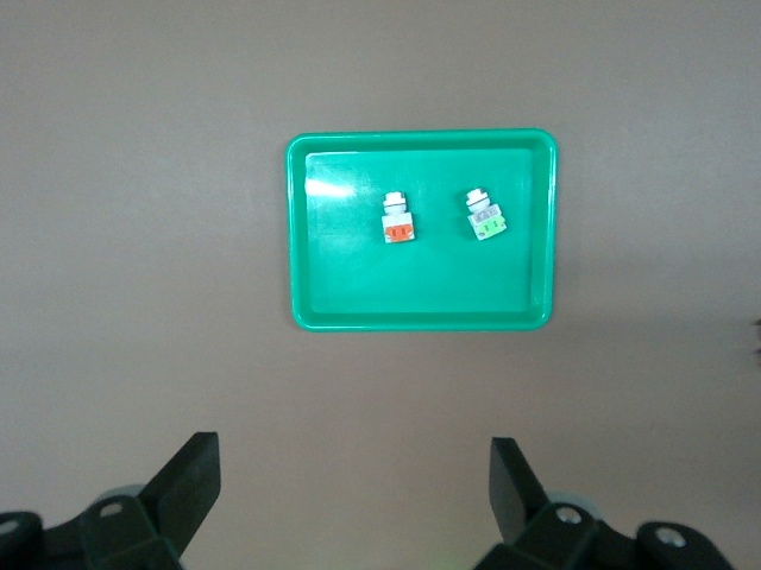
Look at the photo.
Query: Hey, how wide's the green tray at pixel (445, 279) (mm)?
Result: About 335 mm.
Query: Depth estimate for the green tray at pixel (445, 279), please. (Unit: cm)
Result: About 61.6 cm.
